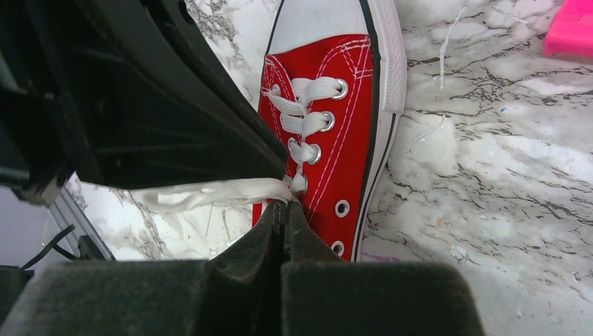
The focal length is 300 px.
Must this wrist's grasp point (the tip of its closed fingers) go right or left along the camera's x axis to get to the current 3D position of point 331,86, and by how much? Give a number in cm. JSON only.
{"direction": "right", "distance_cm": 2.0}

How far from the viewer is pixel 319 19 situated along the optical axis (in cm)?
14.6

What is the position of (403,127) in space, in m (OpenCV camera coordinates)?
(0.058, -0.024, 0.166)

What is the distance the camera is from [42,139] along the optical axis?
10.7 cm

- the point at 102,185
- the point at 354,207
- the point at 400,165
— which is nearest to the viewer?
the point at 102,185

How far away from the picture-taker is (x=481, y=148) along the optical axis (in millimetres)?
143

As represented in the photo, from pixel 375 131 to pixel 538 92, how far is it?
0.233ft

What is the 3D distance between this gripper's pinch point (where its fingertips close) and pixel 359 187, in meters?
0.04

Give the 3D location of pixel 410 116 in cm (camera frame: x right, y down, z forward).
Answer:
(6.1, -2.9, 16.4)

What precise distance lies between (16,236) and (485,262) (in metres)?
0.73

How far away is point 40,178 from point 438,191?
17.1cm

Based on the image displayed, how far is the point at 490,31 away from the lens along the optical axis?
0.467ft

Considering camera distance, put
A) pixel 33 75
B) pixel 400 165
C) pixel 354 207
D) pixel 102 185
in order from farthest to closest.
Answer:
pixel 400 165 → pixel 354 207 → pixel 102 185 → pixel 33 75

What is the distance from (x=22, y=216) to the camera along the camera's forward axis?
21.54 inches

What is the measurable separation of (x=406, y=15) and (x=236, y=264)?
0.16 m

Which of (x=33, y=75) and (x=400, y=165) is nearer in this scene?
(x=33, y=75)

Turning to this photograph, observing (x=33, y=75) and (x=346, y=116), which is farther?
(x=346, y=116)

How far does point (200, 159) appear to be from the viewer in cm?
13.1

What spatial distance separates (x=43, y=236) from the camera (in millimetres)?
581

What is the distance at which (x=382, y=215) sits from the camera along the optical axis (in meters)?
0.17

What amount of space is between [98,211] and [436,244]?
17.63 inches

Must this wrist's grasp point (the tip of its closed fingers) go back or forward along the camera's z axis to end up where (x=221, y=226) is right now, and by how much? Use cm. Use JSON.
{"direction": "forward", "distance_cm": 11.0}

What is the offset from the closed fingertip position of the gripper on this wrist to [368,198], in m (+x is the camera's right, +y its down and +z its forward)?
(0.043, -0.004, 0.014)

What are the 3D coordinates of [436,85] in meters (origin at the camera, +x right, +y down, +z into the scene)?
(0.072, -0.044, 0.156)

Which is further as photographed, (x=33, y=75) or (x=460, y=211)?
(x=460, y=211)

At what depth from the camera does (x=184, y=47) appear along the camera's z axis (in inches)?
4.34

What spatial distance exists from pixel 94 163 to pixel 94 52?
0.147ft
